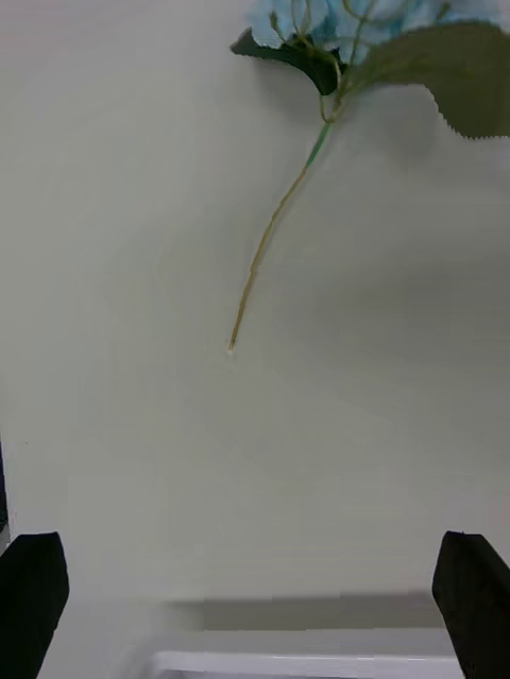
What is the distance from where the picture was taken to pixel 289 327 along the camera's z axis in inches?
12.26

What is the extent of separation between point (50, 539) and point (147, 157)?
1.144 feet

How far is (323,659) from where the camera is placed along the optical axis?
246mm

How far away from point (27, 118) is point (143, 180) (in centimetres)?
17.9

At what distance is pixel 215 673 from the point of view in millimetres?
279

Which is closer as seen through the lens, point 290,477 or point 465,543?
point 465,543

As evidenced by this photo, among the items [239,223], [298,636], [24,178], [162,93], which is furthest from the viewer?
[24,178]

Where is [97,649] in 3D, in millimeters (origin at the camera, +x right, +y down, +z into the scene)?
(-134, 268, 355)

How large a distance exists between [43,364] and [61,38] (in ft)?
1.100

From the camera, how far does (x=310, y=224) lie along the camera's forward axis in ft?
1.018

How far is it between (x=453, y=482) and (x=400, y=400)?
0.060m

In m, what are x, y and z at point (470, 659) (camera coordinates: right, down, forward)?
(0.046, 0.068, 0.088)

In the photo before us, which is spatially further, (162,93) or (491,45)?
(162,93)

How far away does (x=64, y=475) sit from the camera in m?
0.382

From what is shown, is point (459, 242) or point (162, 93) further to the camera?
point (162, 93)

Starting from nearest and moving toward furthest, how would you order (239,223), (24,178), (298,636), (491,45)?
1. (491,45)
2. (298,636)
3. (239,223)
4. (24,178)

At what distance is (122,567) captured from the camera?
35.1 centimetres

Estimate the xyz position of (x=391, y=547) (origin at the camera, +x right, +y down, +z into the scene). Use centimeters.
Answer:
(9.2, 13.9, 27.4)

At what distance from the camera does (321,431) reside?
297 millimetres

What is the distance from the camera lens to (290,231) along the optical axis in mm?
316

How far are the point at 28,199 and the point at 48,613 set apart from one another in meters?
0.431

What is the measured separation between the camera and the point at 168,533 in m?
0.337

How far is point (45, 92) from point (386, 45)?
0.354 metres
